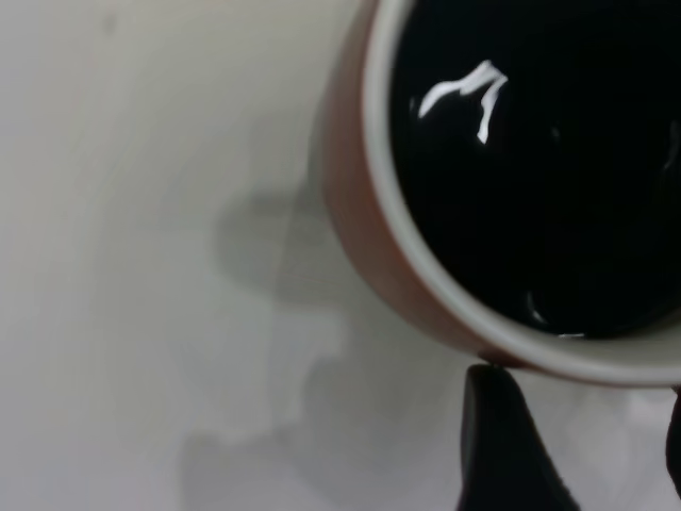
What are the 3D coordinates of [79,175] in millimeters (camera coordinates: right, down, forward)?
(-75, -25, 183)

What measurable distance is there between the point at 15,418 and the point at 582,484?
0.159 metres

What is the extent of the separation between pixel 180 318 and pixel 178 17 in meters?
0.083

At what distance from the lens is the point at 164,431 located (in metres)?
0.182

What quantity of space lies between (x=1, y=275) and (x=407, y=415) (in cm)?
11.9

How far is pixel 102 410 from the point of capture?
0.599 ft

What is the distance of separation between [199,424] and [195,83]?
95 mm

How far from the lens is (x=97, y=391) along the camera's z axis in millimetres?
183

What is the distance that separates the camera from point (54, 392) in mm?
183

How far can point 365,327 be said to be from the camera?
7.10 inches

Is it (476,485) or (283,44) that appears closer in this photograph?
(476,485)

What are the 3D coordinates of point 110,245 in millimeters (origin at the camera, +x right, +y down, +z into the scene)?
(-66, -5, 183)

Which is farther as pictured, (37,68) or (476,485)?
(37,68)

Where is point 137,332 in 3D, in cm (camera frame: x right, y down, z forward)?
(-5.8, 1.9, 18.2)

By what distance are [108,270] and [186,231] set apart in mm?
25

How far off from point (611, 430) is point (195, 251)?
0.411 ft

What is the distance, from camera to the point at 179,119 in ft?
0.597

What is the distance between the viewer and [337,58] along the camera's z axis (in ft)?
0.595

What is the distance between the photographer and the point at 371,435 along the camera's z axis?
0.596 feet

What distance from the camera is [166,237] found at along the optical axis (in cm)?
18.2

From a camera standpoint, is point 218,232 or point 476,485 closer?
point 476,485
